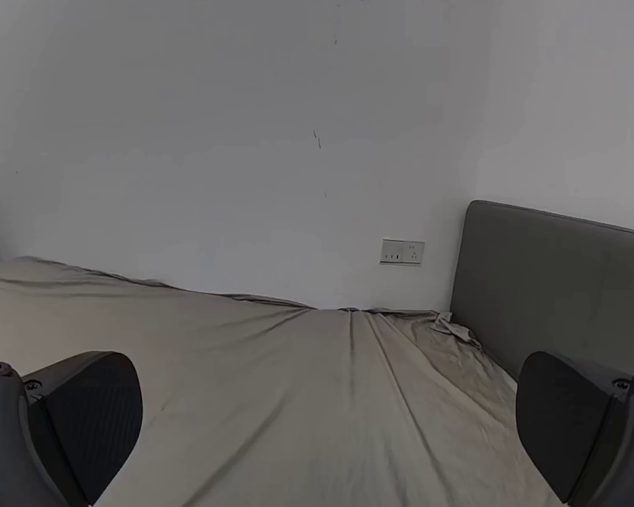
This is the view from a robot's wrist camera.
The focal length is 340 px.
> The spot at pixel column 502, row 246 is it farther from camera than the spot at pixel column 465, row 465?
Yes
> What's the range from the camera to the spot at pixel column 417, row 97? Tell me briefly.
About 109.4 centimetres from the camera.
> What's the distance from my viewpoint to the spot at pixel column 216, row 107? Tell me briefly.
Looks like 112.9 centimetres.
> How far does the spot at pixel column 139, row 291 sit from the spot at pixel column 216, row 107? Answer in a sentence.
They're about 75.0 centimetres apart.
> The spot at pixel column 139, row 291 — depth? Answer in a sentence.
It's 117.2 centimetres away.
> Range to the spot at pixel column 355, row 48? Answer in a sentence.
That's 105.5 centimetres.
